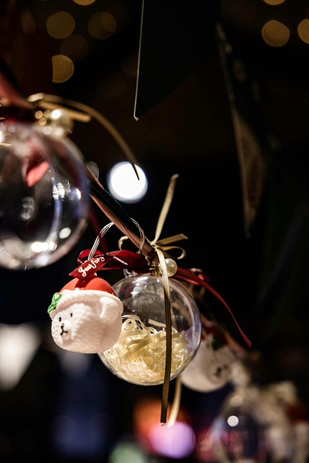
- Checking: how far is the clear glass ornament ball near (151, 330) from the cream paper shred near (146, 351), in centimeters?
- 1.5 centimeters.
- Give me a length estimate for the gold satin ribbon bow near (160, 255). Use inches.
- 7.2 inches.
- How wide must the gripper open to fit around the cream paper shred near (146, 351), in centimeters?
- 5.9 centimeters.
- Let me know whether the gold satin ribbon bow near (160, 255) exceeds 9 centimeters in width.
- No.
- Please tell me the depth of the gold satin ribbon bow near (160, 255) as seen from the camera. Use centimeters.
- 42.0 centimeters.
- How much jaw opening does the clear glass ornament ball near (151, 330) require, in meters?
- 0.077 meters.
